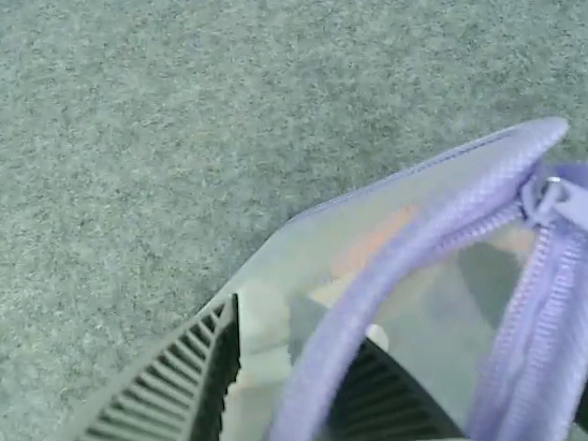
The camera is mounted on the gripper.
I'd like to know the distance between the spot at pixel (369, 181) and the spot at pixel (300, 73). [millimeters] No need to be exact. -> 97
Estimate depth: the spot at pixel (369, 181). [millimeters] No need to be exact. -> 322
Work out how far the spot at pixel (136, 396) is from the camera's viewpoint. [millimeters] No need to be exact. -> 90
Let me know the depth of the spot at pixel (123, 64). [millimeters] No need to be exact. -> 349
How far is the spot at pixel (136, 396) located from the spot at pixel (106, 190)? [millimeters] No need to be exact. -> 246
